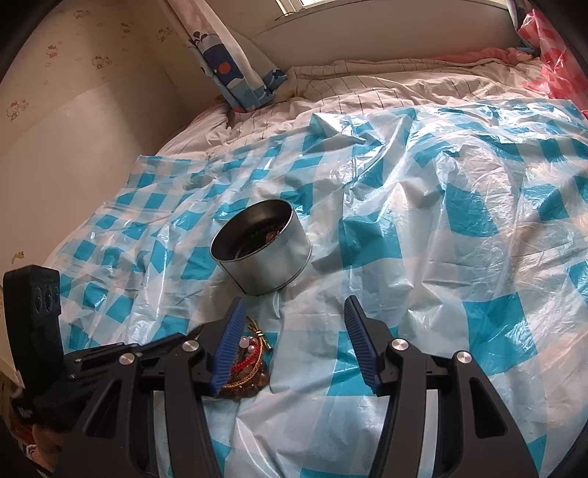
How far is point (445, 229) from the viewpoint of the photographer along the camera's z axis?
0.147 metres

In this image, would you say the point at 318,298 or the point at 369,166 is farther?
the point at 369,166

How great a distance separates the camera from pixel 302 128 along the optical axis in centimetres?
50.0

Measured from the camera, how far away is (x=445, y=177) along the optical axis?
180mm

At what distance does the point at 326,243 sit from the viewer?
0.741 feet

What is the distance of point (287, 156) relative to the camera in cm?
44.8

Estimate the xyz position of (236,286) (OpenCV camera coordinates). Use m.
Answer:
(-0.065, 0.044, 0.241)

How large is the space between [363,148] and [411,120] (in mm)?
133

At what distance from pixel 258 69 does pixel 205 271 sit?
37.83 inches

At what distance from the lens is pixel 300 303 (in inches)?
7.64

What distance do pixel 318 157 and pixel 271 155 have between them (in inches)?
5.88

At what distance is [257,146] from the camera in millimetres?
562

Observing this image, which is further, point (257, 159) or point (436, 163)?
point (257, 159)

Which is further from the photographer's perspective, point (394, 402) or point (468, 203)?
point (468, 203)

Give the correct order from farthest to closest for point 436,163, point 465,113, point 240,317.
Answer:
point 465,113
point 436,163
point 240,317

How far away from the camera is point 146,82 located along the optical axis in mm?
783

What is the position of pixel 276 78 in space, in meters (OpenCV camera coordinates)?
(-0.084, -0.750, 0.801)

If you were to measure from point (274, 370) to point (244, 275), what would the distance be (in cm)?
9.1

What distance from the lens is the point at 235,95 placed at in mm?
778

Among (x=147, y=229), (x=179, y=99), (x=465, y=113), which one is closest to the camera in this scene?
(x=465, y=113)

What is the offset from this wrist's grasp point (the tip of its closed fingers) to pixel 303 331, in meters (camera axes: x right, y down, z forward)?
(0.006, 0.032, 0.045)

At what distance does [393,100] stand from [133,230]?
0.741 m

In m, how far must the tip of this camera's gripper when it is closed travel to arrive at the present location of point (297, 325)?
0.059

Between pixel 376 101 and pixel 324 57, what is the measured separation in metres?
0.538

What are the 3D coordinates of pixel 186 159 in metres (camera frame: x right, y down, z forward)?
(-0.352, -0.282, 0.633)

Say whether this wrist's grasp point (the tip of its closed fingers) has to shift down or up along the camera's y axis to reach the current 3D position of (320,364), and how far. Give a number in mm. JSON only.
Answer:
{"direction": "down", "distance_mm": 50}

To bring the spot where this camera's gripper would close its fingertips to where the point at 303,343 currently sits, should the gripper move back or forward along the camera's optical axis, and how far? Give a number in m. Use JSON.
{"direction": "forward", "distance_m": 0.038}
